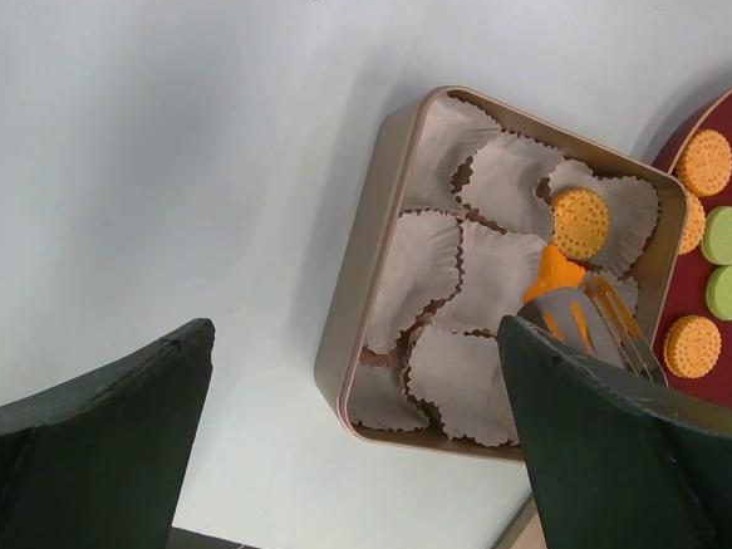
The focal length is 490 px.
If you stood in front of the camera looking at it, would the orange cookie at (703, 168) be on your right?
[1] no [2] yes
1
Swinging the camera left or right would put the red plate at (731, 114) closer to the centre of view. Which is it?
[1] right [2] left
1
